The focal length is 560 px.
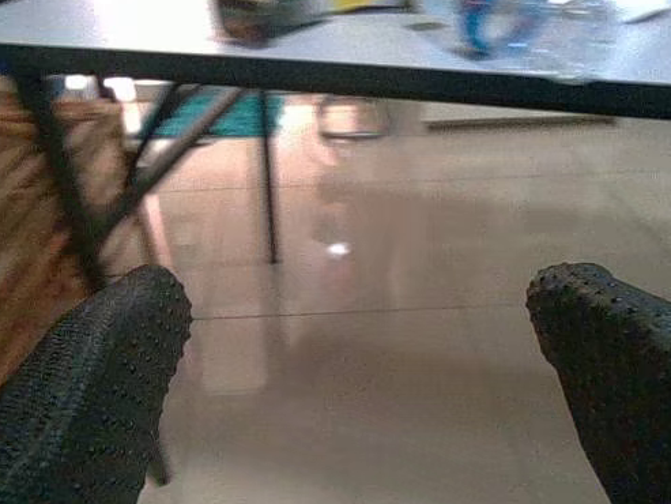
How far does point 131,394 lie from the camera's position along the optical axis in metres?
0.075

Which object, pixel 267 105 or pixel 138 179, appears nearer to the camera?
pixel 138 179

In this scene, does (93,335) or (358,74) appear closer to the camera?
(93,335)

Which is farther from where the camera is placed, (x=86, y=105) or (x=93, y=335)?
(x=86, y=105)

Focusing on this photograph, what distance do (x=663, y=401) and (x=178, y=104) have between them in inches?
23.14

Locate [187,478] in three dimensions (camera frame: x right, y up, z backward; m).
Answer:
(-0.221, -0.338, -0.824)

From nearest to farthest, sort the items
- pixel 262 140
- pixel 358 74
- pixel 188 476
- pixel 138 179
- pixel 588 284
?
pixel 588 284, pixel 358 74, pixel 138 179, pixel 188 476, pixel 262 140

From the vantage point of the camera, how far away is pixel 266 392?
0.936 meters

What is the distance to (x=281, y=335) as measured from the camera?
1036mm

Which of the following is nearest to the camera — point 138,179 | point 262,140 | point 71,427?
point 71,427

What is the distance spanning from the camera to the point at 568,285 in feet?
0.296

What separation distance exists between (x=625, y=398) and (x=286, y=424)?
2.830 ft

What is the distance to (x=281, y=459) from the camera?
33.29 inches

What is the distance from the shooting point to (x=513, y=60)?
331 mm

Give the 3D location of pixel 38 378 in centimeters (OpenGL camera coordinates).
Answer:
(-3.5, -1.5, -6.5)

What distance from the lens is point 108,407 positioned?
0.223 feet

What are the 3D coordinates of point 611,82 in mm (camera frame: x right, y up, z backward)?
(163, 100, -330)

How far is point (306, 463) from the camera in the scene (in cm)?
84.2

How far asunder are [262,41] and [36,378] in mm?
360

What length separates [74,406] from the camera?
61 millimetres

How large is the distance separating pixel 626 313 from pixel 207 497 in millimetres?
838

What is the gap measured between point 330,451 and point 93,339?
0.837 metres
